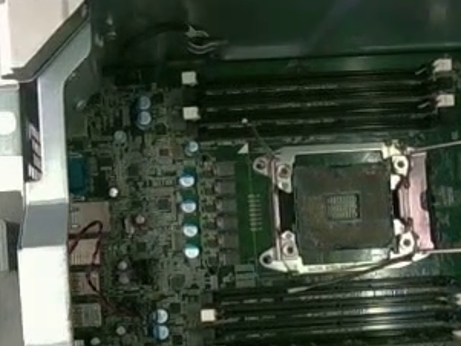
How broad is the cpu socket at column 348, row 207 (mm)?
Maybe 89 millimeters.
